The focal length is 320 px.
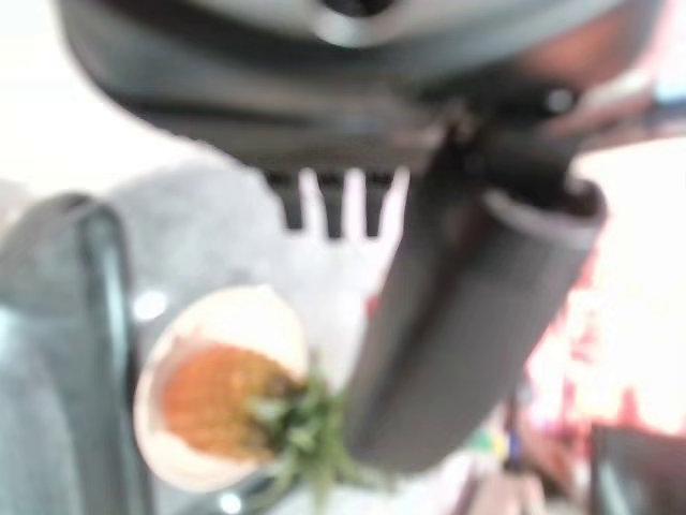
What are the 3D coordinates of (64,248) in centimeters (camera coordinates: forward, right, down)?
(22.0, -20.0, -1.5)

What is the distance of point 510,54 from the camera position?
0.04m

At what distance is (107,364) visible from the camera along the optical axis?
227mm

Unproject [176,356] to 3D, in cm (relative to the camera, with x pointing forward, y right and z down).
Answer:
(25.6, -14.4, 6.8)

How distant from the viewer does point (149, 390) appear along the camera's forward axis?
239mm

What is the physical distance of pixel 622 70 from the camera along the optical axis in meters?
0.04

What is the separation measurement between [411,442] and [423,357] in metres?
0.04

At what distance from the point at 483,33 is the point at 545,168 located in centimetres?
2.5

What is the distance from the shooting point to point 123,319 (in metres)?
0.24

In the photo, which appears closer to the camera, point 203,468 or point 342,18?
point 342,18

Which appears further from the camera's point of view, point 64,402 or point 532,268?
point 64,402

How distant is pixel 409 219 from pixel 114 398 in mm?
262

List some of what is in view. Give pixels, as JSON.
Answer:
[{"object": "plate", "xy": [241, 318]}, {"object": "pineapple", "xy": [220, 400]}]

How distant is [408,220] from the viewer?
0.07 metres

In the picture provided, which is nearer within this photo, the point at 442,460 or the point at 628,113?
the point at 628,113

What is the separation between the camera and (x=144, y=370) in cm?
23.9

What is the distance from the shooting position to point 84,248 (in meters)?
0.23
